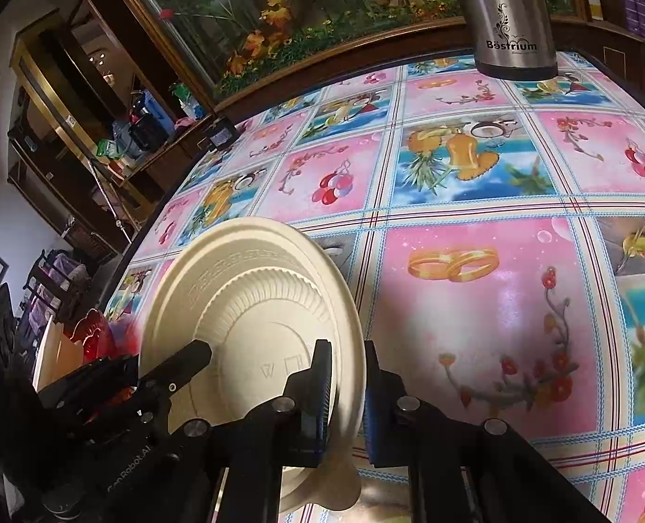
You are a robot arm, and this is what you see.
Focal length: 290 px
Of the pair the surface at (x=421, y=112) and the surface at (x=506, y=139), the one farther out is the surface at (x=421, y=112).
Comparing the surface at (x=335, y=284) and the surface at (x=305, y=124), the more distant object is the surface at (x=305, y=124).
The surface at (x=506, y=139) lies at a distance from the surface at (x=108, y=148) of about 2.227m.
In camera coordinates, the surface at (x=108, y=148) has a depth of 1.494m.
